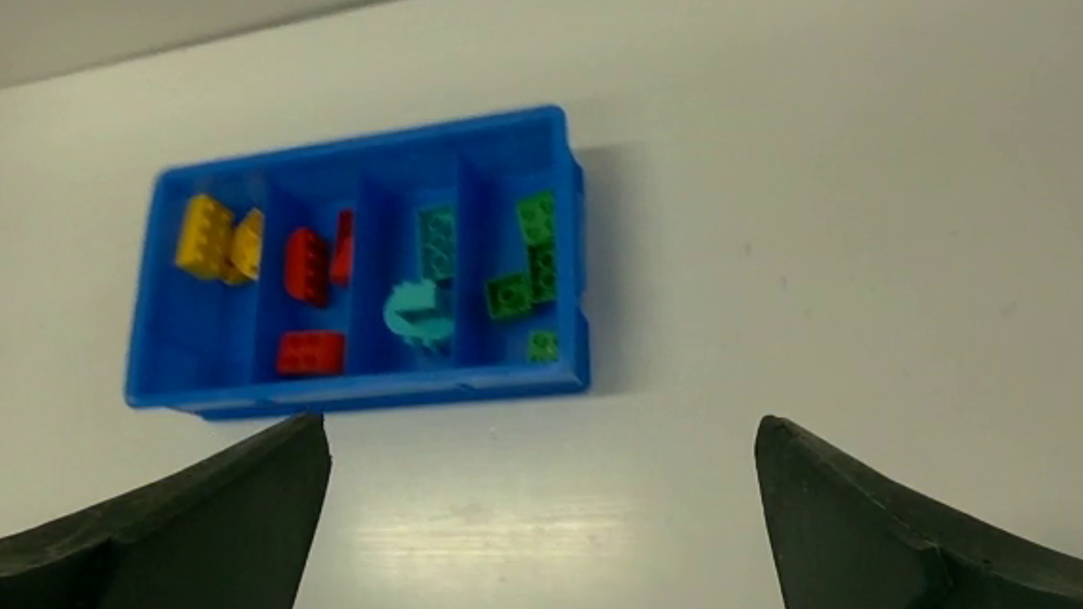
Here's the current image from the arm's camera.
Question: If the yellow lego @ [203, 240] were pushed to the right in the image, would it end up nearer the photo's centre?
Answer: yes

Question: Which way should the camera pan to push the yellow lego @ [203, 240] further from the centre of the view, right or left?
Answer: right

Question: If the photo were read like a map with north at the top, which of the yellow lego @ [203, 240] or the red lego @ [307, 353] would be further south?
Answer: the red lego

